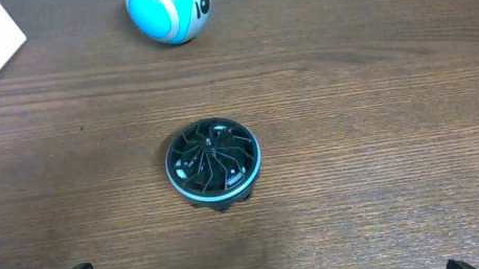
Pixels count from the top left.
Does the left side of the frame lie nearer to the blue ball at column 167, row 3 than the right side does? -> Yes.
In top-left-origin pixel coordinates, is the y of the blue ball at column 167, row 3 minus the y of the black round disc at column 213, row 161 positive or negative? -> Negative.
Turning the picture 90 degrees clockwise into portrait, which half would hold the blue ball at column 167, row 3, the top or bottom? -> Top.
